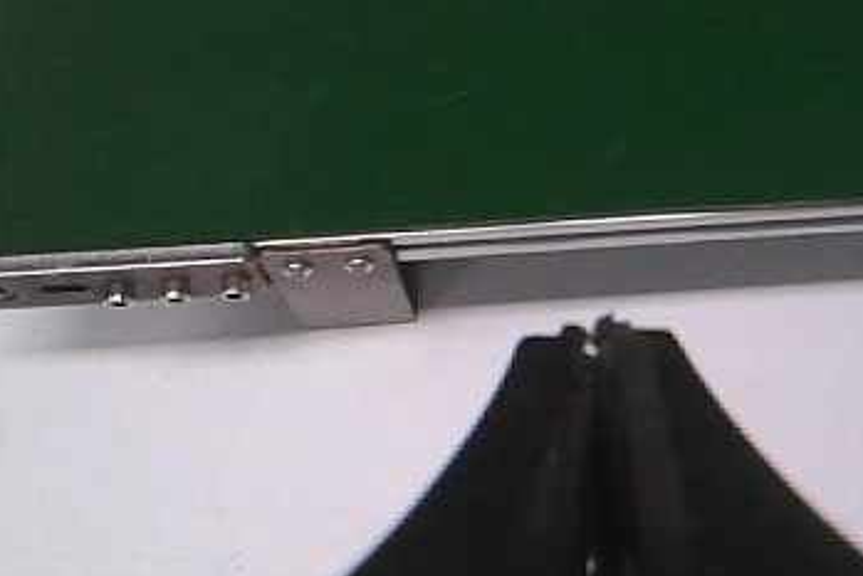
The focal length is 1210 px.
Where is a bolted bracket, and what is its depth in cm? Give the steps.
Pixel: (330, 283)
Edges: (270, 285), (404, 285)
Size in pixels = 404 - 270 = 134 px
Real size ~ 3.6 cm
Distance = focal length * real size / size in pixels = 1210 * 3.6 / 134 = 32.5 cm
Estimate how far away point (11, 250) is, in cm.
30.1
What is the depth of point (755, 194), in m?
0.313
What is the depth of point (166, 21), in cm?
33.0
